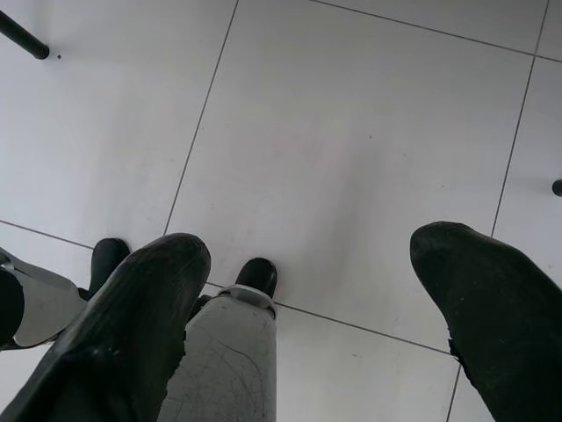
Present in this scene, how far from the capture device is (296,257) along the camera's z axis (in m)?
0.64

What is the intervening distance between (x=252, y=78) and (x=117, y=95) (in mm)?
261

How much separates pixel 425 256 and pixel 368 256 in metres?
0.56

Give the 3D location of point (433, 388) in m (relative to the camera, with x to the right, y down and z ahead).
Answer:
(0.267, 0.321, 0.608)

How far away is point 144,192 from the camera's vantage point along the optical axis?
0.66 metres

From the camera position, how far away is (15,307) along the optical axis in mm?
333

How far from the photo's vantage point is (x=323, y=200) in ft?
2.11

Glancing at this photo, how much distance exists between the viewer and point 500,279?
0.224ft

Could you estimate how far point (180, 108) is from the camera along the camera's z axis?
66.8 centimetres

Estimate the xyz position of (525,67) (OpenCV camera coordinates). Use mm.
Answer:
(451, -249, 645)

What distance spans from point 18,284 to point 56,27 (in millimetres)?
576

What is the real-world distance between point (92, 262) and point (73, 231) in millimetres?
74

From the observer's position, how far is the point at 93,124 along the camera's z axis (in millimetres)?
672

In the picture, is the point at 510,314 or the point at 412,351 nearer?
the point at 510,314

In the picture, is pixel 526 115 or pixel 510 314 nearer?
pixel 510 314

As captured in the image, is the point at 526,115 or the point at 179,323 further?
the point at 526,115

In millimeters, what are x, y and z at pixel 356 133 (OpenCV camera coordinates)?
(141, -129, 647)

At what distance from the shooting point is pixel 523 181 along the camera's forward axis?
2.064 feet

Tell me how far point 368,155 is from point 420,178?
0.10 meters

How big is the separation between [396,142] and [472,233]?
23.44 inches

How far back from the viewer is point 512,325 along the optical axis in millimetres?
65
